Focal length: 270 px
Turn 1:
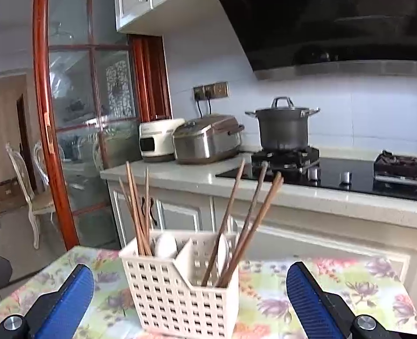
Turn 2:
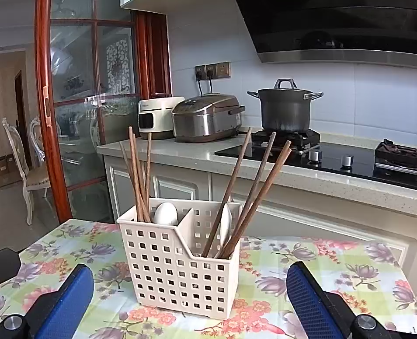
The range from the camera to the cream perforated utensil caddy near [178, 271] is 32 cm.
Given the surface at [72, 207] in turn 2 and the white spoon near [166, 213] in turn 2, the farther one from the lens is the surface at [72, 207] in turn 2.
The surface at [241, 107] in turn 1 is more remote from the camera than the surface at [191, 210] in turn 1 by 43 cm.
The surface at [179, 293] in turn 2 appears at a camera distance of 33 cm.
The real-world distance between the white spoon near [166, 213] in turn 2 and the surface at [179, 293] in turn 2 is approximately 11 cm.
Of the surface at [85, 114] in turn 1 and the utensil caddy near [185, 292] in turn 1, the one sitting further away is the surface at [85, 114] in turn 1.
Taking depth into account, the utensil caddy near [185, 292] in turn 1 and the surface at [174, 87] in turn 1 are 160 cm apart.
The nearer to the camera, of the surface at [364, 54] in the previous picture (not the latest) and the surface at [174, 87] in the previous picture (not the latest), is the surface at [364, 54] in the previous picture (not the latest).
